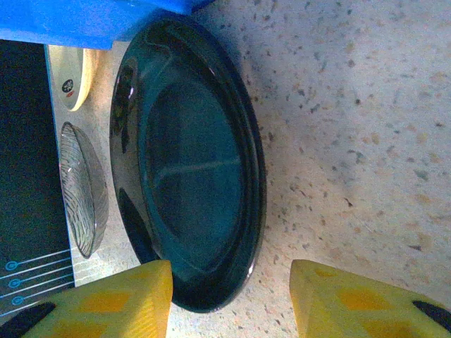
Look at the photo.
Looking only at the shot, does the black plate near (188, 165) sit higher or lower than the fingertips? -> higher
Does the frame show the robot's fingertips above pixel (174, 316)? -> yes
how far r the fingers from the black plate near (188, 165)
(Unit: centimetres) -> about 7.0 cm
